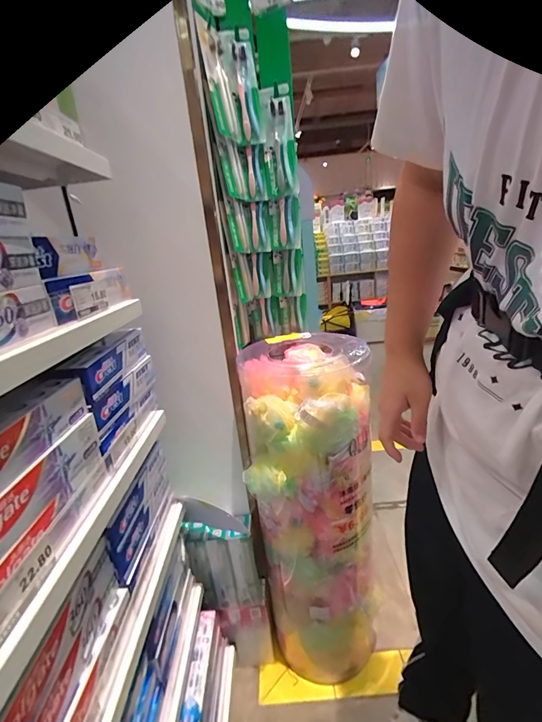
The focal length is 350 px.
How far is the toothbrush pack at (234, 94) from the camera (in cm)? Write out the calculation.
Opposite edges: (223, 32), (244, 145)
Physical span ≈ 24.4 cm
Span in pixels = sqrt((244 - 223)^2 + (145 - 32)^2) = 115 px
Depth = focal length * physical span / span in pixels = 350 * 24.4 / 115 = 74.3 cm
